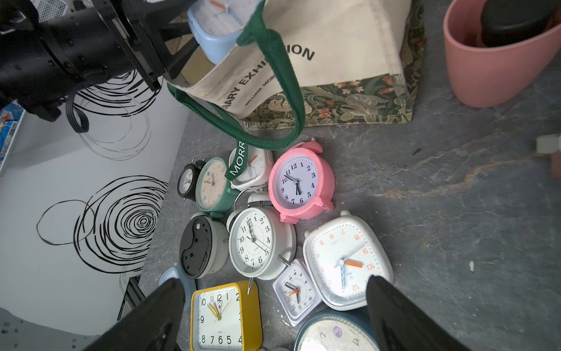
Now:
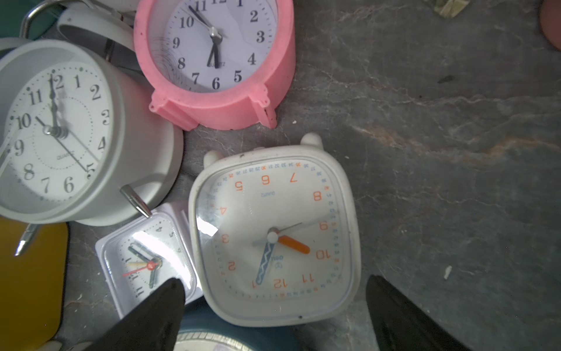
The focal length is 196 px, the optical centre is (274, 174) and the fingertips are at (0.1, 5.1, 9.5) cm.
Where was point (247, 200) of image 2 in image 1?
[327, 247]
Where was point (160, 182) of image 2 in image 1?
[290, 251]
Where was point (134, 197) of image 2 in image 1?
[283, 259]
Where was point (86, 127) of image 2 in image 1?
[261, 235]
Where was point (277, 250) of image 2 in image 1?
[347, 269]
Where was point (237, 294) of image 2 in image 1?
[336, 297]
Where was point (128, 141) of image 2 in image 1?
[276, 236]
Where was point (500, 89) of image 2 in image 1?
[453, 143]
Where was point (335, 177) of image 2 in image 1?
[362, 226]
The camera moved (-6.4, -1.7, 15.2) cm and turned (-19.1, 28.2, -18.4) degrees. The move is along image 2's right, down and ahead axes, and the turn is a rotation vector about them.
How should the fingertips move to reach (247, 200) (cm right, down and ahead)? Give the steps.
Match in image 1: (327, 247)
Lens distortion: small
Without the rotation = (327, 247) rotated by (19.1, -28.2, 18.4) degrees = (215, 176)
Parallax in x = 215 − 247 = -32 px
Pixels from centre = 215 − 274 = -59 px
Depth = (focal length × move right − pixels from centre × move ahead) ÷ parallax = (196 × (-6.4) − (-59) × 15.2) ÷ (-32) = (-1254.4 − (-896.8)) ÷ (-32) = -357.6 ÷ (-32) = 11.2 cm
Right of the camera ≈ -1.5 cm
Down from the camera ≈ 1.3 cm
Offset = (right, down, depth) − fingertips = (-1.5, 1.3, 11.2) − (0.1, 5.1, 9.5) = (-1.6, -3.8, 1.7) cm
Is that point where the fingertips would close? no
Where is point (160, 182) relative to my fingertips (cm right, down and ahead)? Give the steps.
Match in image 1: (290, 251)
Lens distortion: small, but non-square pixels can throw off triangulation
Estimated depth ≈ 14.2 cm
Right of the camera = (x − centre x) × depth ÷ focal length = (160 − 274) × 14.2 ÷ 196 = -8.3 cm
Down from the camera = (y − centre y) × depth ÷ focal length = (182 − 174) × 14.2 ÷ 196 = 0.6 cm
Offset = (right, down, depth) − fingertips = (-8.3, 0.6, 14.2) − (0.1, 5.1, 9.5) = (-8.4, -4.5, 4.7) cm
Is that point where the fingertips would close? no
